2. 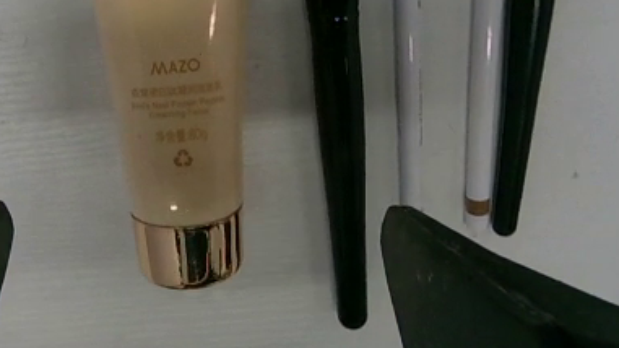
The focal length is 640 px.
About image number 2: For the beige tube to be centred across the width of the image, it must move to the right.
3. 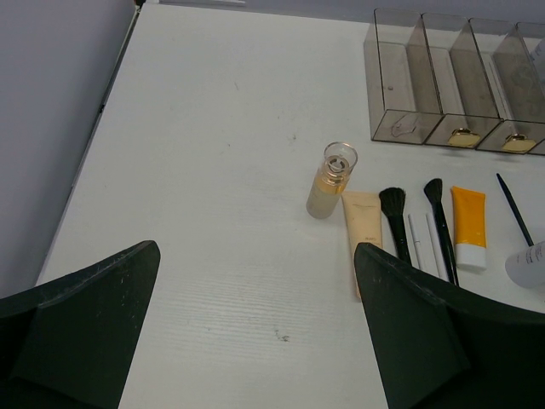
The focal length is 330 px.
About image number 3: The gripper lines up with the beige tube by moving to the right.
